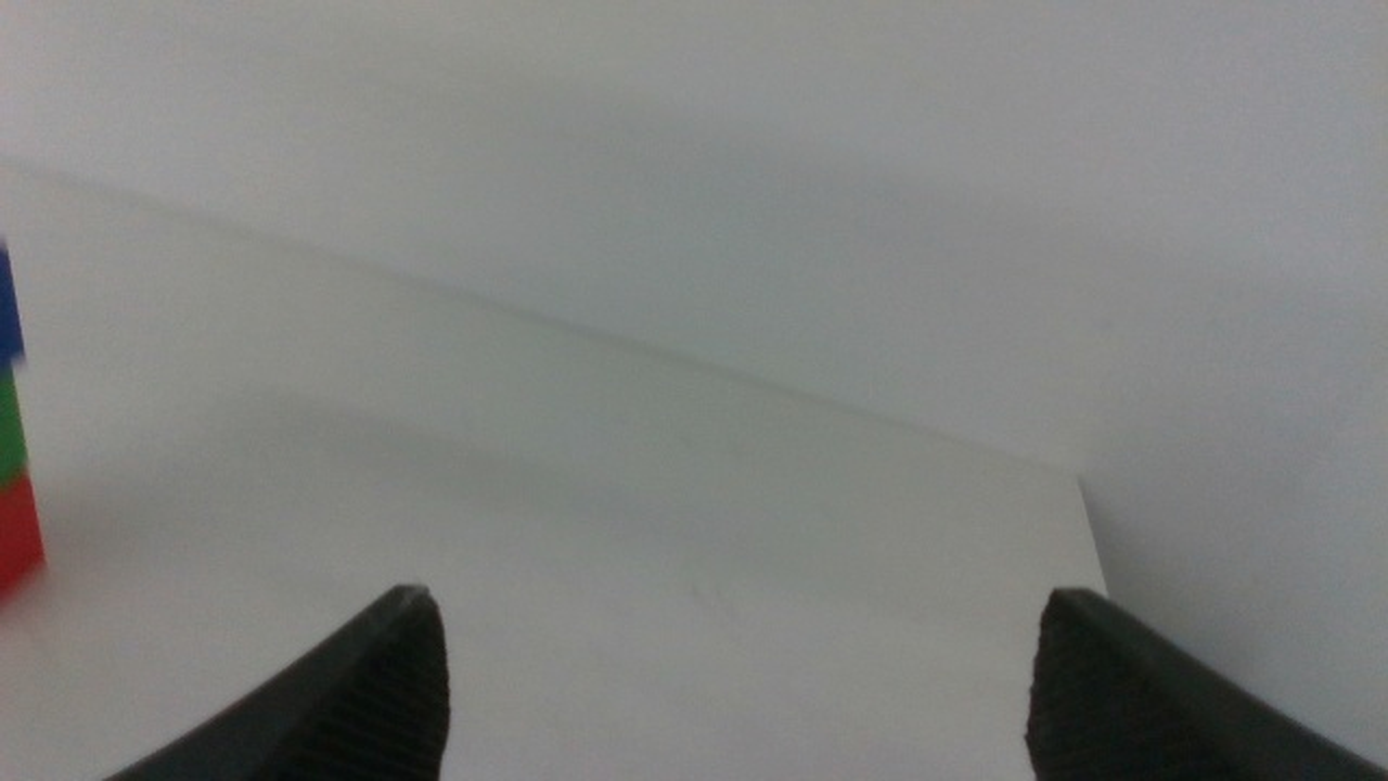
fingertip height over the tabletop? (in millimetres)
The drop is 256 millimeters.

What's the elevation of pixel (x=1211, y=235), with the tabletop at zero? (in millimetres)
It's 179 millimeters up.

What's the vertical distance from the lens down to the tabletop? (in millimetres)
It's 344 millimeters up.

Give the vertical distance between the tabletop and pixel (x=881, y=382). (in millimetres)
It's 18 millimeters up.

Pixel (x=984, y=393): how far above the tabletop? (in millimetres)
Its height is 36 millimeters.

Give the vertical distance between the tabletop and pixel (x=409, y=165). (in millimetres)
Its height is 56 millimeters.

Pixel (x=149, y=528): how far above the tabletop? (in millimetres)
Its height is 0 millimeters.

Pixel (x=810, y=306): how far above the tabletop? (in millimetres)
It's 54 millimeters up.

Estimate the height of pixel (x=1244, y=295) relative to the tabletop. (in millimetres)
Its height is 153 millimeters.

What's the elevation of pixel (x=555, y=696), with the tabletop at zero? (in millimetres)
It's 0 millimeters up.

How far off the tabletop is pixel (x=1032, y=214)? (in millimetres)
It's 158 millimeters up.

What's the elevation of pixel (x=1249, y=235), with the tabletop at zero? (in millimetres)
Its height is 186 millimeters.

